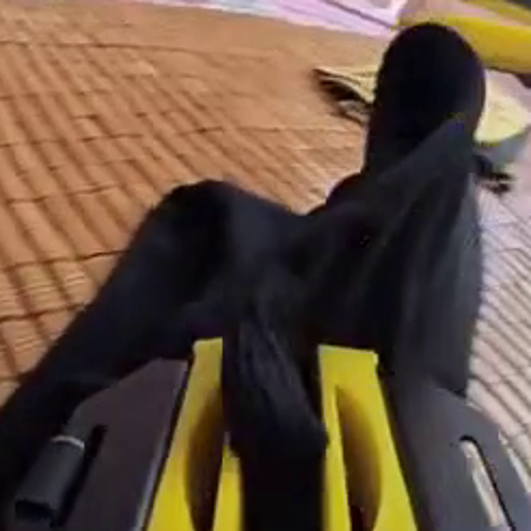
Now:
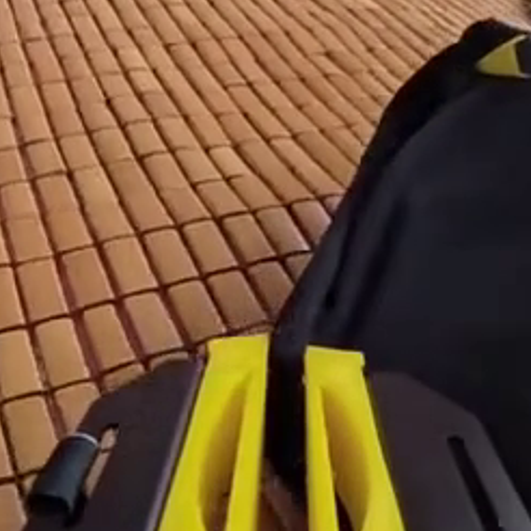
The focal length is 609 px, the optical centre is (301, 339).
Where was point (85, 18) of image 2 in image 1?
out of view
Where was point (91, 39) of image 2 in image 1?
out of view
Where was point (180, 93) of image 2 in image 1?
out of view
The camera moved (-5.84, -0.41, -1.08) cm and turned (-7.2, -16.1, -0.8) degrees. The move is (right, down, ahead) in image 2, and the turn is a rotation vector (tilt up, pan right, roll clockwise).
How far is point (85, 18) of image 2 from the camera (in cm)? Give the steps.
Same point in image 1: out of view, so can't triangulate
Depth ≈ 46.1 cm
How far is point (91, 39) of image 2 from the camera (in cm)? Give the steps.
Same point in image 1: out of view, so can't triangulate
Depth ≈ 43.9 cm
